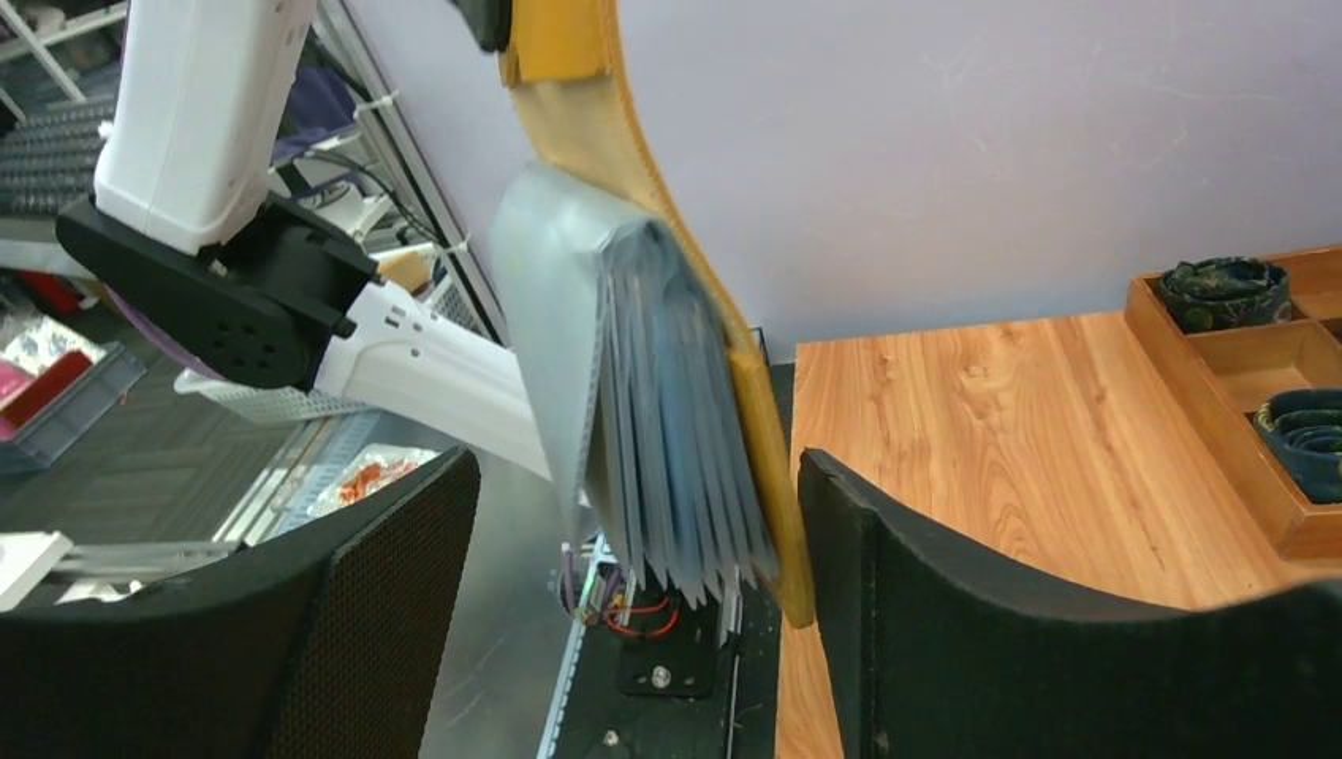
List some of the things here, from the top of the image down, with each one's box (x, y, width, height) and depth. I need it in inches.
wooden compartment tray: [1125, 247, 217, 313]; 21.2 in
rolled dark green belt: [1155, 258, 138, 76]; 20.2 in
gray plastic bin: [0, 343, 146, 131]; 108.4 in

